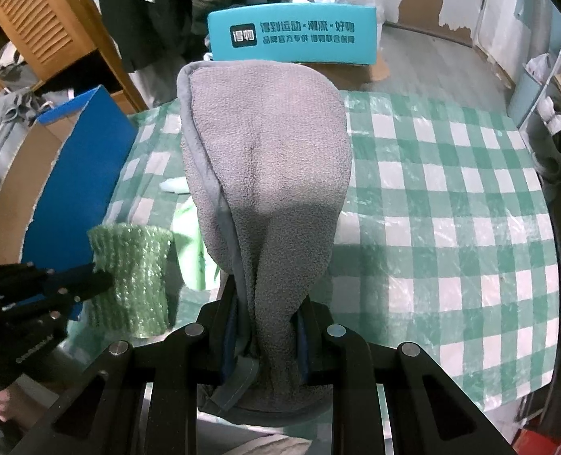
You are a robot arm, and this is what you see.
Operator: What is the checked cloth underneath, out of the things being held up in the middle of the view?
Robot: The checked cloth is under the long grey cloth held by the gripper.
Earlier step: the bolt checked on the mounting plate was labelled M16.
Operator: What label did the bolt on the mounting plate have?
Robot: The bolt was labelled M16.
Operator: depth of the spot at pixel <250, 116>
No need to be exact.
Robot: about 10 cm
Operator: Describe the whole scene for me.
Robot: A black gripper is holding up a long grey cloth over a surface covered with a green and white checked cloth. A textured green cloth hangs from another black gripper on the left, near an open blue box. At the back there is a turquoise box with printed lettering on it.
Operator: Which one's further back, the grey fleece cloth at <268, 170> or the spot at pixel <180, 199>?
Robot: the spot at pixel <180, 199>
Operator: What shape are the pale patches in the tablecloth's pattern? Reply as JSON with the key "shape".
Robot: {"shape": "square"}
Operator: Check if the spot at pixel <312, 178> is closer to camera than the spot at pixel <212, 53>. Return a boolean.
Robot: true
